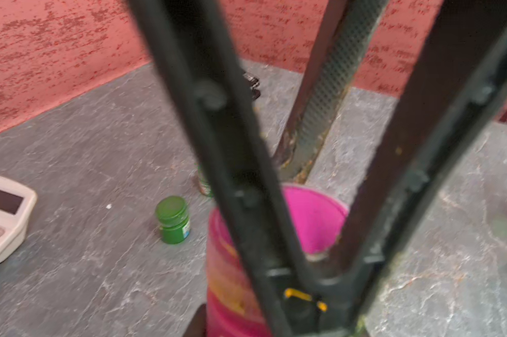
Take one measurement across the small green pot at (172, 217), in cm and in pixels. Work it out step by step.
Real size: about 4.9 cm
Edge pixels: (168, 196), (180, 242)
Apparent size = sqrt((180 - 168)^2 + (242 - 196)^2) = 48 px
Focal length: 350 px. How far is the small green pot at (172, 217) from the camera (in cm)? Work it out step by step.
Depth = focal length * real size / apparent size = 350 * 4.9 / 48 = 35.7 cm
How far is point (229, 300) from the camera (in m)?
0.067
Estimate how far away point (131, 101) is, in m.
0.641
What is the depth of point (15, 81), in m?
0.586
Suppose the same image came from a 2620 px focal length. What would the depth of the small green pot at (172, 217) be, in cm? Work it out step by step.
Depth = focal length * real size / apparent size = 2620 * 4.9 / 48 = 267.5 cm
